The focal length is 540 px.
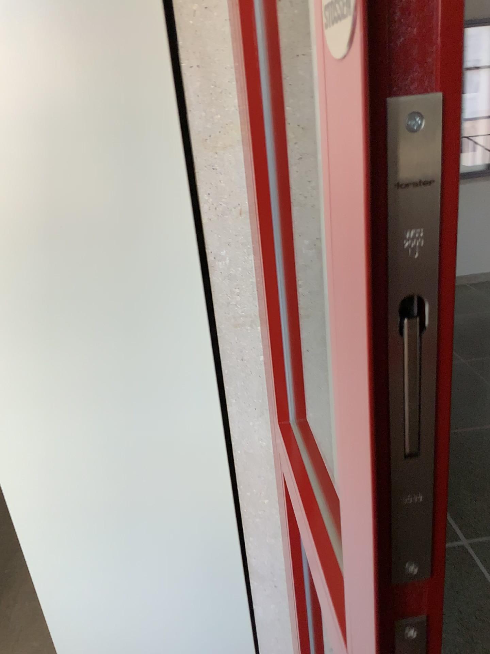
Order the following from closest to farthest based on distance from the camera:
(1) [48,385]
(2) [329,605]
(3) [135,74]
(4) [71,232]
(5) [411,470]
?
(5) [411,470]
(2) [329,605]
(3) [135,74]
(4) [71,232]
(1) [48,385]

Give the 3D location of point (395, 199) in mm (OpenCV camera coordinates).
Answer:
(80, -64, 288)

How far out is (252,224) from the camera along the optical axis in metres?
0.85

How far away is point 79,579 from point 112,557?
0.11 meters

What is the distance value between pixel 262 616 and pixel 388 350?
3.90 feet

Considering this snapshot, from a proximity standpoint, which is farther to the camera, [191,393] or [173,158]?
[191,393]

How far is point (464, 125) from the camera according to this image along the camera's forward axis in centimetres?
245

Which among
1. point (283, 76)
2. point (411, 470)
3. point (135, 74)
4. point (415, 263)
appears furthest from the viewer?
point (135, 74)

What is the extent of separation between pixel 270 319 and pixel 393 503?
18.6 inches

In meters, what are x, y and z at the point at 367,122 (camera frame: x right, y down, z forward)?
(0.06, -0.10, 0.28)

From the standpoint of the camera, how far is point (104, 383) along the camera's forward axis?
1.13 meters

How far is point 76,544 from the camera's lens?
4.17 feet

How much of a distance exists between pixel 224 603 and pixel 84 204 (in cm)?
102

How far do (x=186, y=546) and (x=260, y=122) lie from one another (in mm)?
1001

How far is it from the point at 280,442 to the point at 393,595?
1.46ft

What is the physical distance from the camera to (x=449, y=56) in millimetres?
268

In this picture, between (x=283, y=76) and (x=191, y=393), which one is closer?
(x=283, y=76)

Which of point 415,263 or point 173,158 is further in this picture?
point 173,158

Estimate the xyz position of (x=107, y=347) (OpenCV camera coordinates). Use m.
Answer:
(-0.28, 0.06, 1.11)

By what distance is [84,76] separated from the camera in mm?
931

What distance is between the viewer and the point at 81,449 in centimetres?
118

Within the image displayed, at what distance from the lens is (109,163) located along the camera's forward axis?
983mm

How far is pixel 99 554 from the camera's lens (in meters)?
1.28
